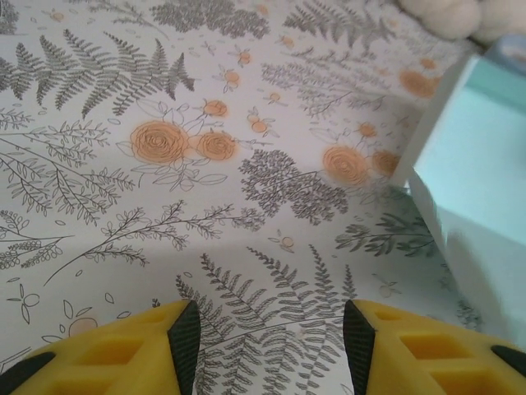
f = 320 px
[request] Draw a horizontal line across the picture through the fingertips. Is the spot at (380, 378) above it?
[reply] No.
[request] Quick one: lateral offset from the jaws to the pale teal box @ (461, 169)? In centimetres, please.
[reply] Right 14.5 centimetres.
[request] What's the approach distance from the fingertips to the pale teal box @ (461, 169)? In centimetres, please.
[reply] ~15.6 centimetres.
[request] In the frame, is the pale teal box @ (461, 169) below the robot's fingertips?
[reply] No.
